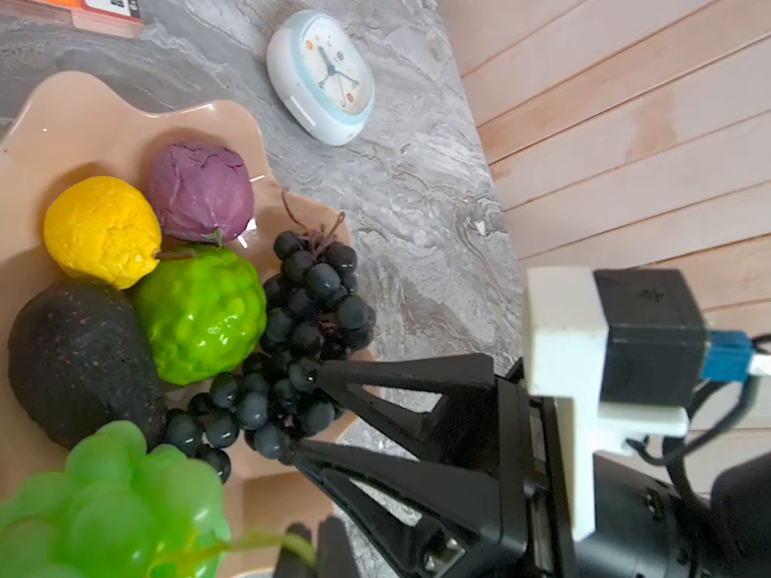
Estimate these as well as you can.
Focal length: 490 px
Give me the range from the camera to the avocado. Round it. About 8 in.
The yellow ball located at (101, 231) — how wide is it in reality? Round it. About 2 in.
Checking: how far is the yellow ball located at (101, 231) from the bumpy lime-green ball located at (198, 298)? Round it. About 2 in.
